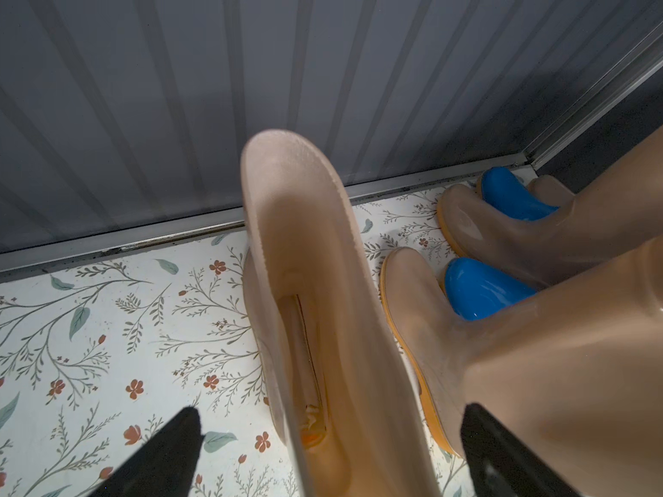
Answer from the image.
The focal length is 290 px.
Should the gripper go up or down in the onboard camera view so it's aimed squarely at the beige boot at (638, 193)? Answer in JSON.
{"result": "up"}
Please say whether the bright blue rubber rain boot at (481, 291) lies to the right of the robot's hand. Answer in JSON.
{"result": true}
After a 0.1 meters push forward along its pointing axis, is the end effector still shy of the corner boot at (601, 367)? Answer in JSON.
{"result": false}
